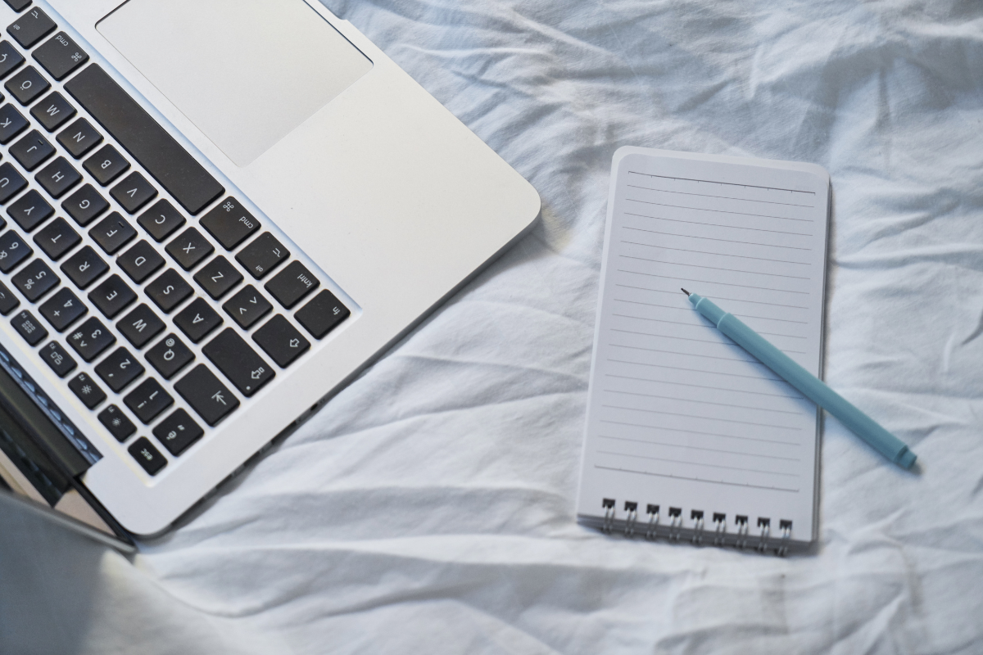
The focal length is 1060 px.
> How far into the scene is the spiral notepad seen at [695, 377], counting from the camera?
504 mm
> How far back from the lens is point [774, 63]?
557 mm
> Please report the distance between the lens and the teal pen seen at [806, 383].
496 mm
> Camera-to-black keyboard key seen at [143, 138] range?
524 mm
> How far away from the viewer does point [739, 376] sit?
503 mm
